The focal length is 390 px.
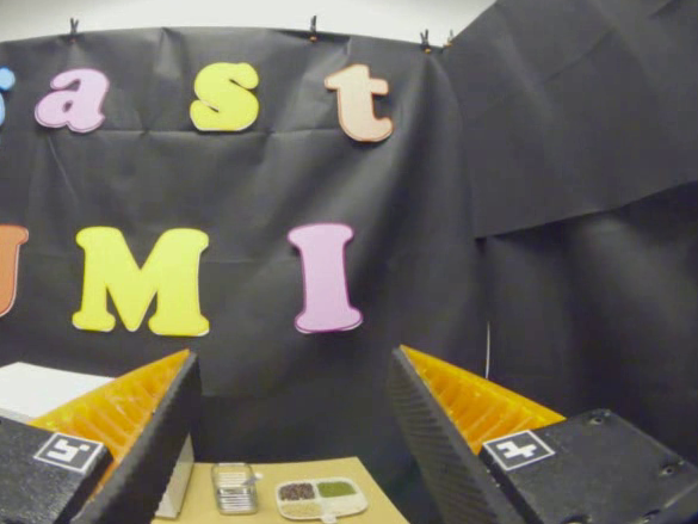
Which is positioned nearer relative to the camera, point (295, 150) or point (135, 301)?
point (135, 301)

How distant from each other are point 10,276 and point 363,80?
47.20 inches

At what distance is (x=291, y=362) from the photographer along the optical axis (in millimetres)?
922

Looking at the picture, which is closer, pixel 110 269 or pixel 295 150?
pixel 110 269

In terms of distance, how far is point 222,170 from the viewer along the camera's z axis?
36.19 inches

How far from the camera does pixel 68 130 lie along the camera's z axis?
29.64 inches

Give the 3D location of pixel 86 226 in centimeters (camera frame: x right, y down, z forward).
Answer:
(-64.6, -8.0, 78.5)

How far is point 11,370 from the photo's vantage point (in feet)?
1.886

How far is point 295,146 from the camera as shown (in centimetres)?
97.5

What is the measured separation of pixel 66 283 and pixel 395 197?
35.29 inches

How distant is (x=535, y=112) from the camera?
81.4cm

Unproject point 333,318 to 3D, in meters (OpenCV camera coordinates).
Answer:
(-0.035, 0.160, 0.952)

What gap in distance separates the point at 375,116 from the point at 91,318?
1005 millimetres

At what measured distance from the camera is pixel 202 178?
902 millimetres

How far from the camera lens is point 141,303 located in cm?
83.0

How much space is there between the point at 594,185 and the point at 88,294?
119.3 centimetres
